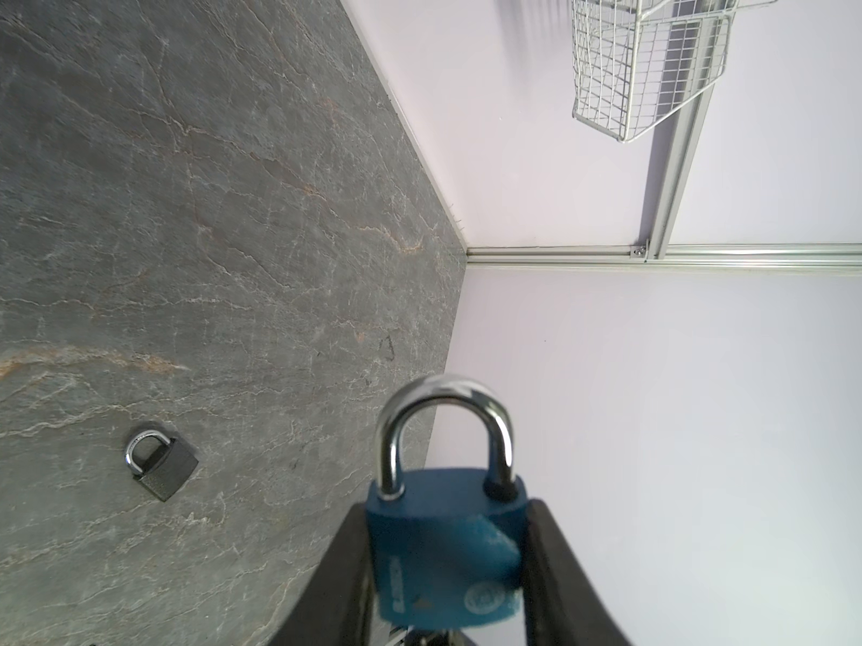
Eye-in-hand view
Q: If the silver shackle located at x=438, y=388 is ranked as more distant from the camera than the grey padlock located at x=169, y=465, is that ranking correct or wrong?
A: wrong
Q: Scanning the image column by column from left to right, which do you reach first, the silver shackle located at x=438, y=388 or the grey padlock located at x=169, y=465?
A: the grey padlock
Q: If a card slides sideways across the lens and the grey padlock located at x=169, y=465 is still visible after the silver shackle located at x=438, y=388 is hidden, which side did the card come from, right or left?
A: right
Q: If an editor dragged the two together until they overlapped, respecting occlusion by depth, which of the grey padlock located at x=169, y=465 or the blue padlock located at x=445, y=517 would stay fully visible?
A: the blue padlock
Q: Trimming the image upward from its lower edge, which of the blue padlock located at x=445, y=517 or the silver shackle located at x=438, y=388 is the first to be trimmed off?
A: the blue padlock
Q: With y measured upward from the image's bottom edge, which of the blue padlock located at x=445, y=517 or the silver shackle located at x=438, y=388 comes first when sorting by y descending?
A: the silver shackle
